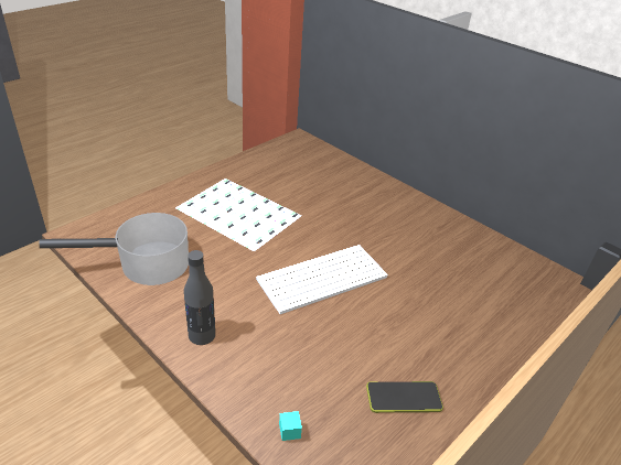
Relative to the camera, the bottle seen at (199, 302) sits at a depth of 3.6 ft.
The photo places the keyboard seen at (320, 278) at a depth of 4.5 ft.
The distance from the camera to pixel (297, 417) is 3.4 ft.
